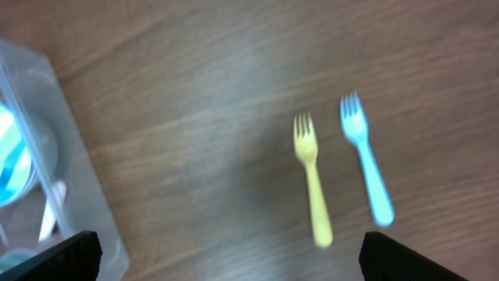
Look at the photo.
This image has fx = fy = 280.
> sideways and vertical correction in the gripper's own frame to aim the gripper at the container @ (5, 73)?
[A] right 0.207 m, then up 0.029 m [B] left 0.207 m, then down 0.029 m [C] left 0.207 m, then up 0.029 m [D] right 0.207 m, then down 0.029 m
[C]
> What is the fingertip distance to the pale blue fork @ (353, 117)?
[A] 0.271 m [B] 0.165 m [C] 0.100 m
[A]
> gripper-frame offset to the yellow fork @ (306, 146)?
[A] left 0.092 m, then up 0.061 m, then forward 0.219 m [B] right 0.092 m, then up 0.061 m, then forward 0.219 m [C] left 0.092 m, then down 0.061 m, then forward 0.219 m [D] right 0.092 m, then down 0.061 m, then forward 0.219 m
[D]
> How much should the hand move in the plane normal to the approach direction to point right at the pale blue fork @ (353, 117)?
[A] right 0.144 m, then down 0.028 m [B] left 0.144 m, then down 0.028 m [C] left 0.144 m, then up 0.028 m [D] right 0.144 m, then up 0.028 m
[A]
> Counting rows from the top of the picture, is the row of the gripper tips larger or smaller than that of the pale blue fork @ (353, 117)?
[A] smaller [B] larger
[B]
